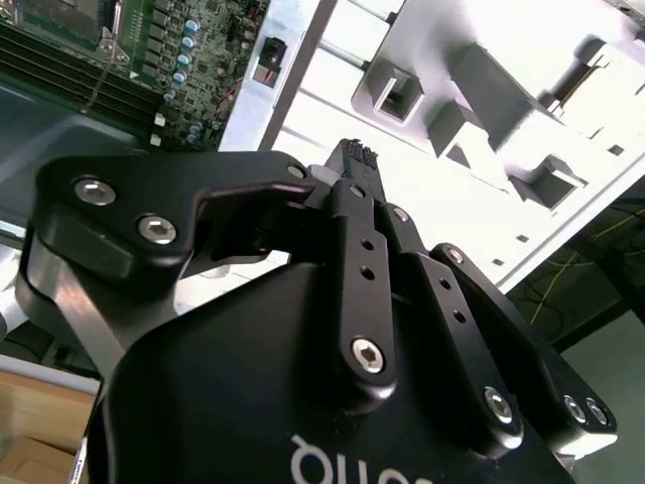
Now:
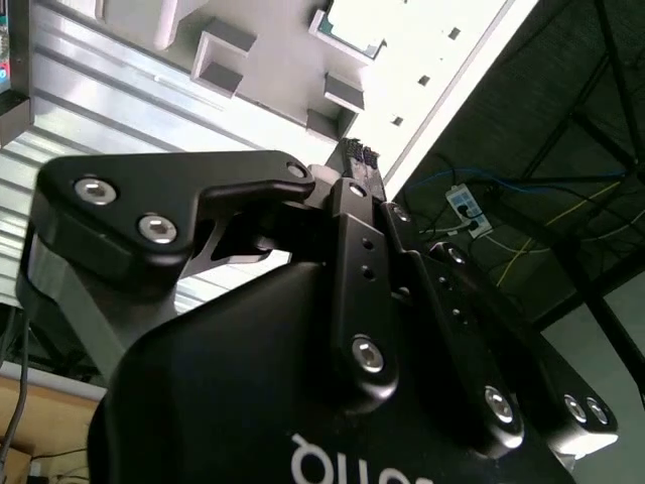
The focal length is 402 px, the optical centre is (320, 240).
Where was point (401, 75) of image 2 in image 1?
[598, 148]
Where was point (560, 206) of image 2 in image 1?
[607, 221]
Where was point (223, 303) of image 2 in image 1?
on the gripper
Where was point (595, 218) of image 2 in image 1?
[640, 232]
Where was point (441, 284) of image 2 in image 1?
on the gripper
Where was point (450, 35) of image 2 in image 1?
out of view
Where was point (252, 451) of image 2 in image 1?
on the gripper
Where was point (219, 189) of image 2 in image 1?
on the gripper
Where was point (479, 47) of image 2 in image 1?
out of view
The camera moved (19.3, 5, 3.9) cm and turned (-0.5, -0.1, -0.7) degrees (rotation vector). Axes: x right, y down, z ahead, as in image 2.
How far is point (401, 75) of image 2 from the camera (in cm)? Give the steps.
Same point in image 1: (598, 148)
Lens distortion: small
Corrected for the turn = (598, 148) rotated by (0.5, 0.1, 0.7) degrees = (601, 148)
Disparity in x = 601 - 401 = 200 px
Pixels from centre = 601 - 320 = 281 px
Depth = (focal length × move right - pixels from centre × move ahead) / disparity = (402 × 19.3 - 281 × 3.9) / 200 = (7758.6 - 1095.9) / 200 = 6662.7 / 200 = 33.3 cm
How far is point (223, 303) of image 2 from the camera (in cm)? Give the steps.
Same point in image 1: it moves with the camera, so can't triangulate
Estimated depth ≈ 7.5 cm
